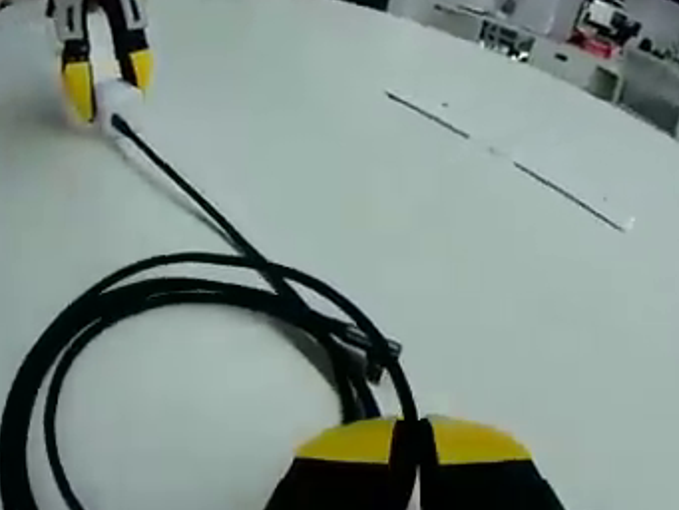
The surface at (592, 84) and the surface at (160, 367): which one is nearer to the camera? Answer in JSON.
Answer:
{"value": "surface at (160, 367)"}
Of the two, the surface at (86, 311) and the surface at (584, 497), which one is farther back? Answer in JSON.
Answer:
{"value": "surface at (86, 311)"}
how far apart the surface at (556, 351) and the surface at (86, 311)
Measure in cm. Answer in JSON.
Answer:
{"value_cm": 22.3}
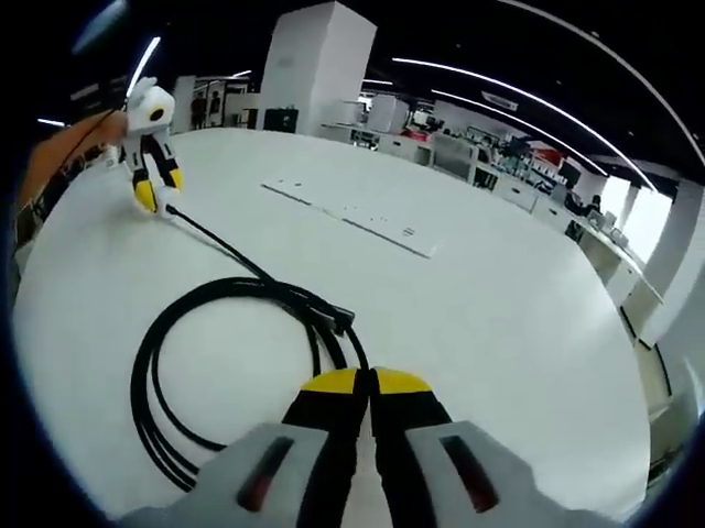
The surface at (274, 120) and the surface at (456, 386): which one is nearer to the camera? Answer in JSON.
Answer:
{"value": "surface at (456, 386)"}
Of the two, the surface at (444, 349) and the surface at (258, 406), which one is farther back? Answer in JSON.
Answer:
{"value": "surface at (444, 349)"}
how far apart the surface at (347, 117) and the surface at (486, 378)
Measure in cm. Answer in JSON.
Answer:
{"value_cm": 282.2}
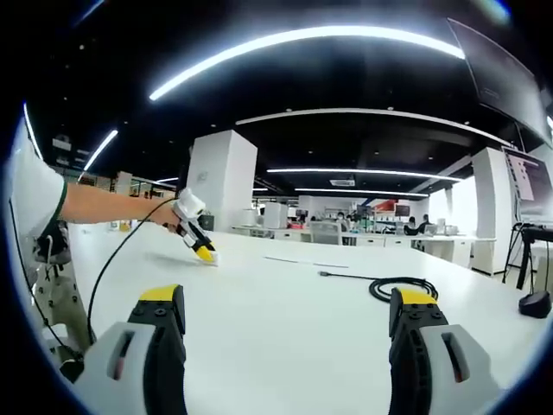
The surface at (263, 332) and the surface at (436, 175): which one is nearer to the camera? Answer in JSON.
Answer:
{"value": "surface at (263, 332)"}
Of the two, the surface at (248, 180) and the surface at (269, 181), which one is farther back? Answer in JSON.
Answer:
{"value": "surface at (269, 181)"}
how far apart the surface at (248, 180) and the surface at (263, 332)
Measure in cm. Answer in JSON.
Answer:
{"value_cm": 387.5}
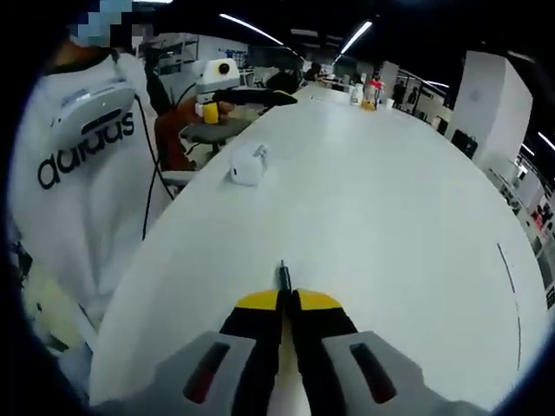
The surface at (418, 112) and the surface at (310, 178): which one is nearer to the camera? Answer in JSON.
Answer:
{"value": "surface at (310, 178)"}
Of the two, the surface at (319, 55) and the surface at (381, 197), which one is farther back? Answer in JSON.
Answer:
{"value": "surface at (319, 55)"}
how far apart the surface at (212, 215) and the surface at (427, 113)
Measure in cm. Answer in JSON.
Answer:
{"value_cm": 807.8}
